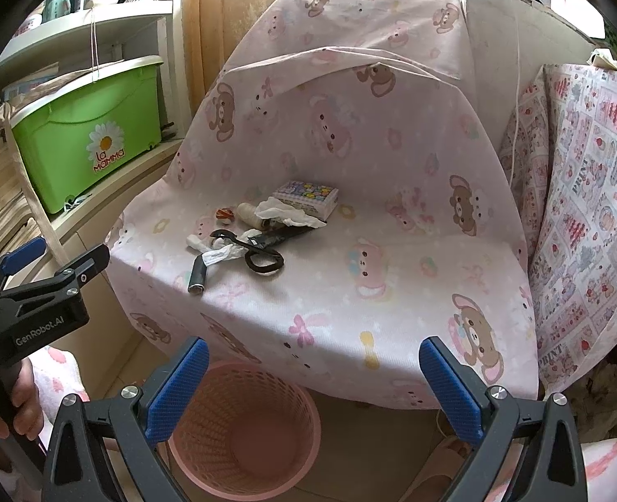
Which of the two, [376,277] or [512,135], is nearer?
[376,277]

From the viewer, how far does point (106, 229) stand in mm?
456

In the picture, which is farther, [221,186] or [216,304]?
[221,186]

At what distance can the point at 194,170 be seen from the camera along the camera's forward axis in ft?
1.250

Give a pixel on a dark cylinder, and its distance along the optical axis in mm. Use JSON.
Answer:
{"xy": [197, 277], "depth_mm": 233}

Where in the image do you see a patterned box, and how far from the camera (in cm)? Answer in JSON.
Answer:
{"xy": [307, 195], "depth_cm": 31.3}

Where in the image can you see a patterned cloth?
[582, 193]

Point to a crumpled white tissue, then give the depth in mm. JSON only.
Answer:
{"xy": [285, 209], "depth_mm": 289}

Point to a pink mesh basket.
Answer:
(249,419)

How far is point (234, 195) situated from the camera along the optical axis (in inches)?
14.77

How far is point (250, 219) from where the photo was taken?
0.304m

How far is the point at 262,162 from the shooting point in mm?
365

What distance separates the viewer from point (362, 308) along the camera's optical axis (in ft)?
0.718

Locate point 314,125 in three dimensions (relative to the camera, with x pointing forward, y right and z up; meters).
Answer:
(0.303, 0.007, 0.164)

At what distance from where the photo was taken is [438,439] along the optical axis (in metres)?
0.411

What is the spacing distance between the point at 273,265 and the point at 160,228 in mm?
199

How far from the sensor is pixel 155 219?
0.340 meters

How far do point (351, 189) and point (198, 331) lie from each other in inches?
10.98

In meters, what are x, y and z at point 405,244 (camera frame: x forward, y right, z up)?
(0.288, 0.116, 0.009)

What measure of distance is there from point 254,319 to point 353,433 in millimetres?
444

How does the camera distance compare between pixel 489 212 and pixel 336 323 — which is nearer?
pixel 336 323

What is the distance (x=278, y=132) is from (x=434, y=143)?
21.4 centimetres
